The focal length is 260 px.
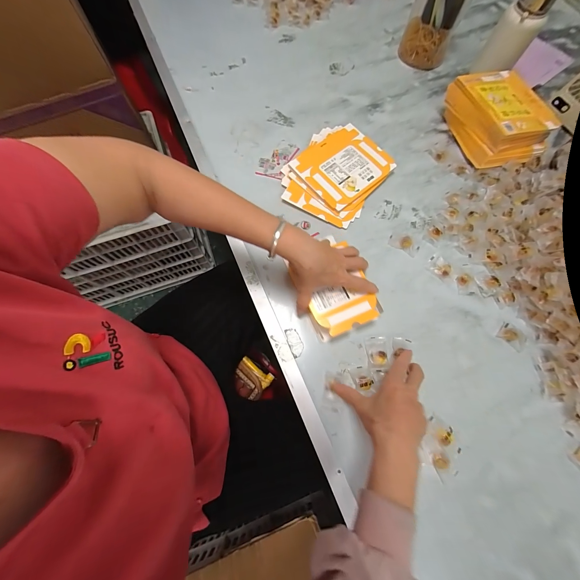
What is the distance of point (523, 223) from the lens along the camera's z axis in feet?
1.54

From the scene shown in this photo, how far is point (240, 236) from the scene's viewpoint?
31.9 centimetres

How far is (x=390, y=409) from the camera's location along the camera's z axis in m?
0.30

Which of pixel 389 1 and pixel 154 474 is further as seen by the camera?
pixel 389 1

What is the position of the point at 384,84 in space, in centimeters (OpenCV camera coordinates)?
(21.9, -47.9, 59.6)

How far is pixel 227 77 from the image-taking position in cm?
60.4

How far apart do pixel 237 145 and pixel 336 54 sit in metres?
0.37

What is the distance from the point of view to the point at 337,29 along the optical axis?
0.66 m

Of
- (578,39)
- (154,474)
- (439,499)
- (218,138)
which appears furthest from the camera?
(578,39)

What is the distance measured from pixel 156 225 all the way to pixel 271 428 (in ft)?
2.03

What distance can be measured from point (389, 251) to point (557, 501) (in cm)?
41.6

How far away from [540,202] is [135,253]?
1.02 m

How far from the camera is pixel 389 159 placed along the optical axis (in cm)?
50.9

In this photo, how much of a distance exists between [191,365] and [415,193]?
521mm

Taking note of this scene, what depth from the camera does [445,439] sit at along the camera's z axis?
359 millimetres

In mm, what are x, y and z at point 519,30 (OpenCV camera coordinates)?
(450, -509, 502)

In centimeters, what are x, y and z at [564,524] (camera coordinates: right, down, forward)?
(36.2, 30.9, 33.7)

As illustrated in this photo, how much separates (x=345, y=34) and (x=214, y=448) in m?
0.96

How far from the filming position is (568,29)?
67.5 centimetres

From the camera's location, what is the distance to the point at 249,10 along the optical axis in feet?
2.20

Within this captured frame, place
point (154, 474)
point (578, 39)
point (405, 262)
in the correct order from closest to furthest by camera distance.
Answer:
1. point (154, 474)
2. point (405, 262)
3. point (578, 39)

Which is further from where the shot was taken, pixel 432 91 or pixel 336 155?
pixel 432 91

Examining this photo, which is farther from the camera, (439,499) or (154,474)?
(439,499)
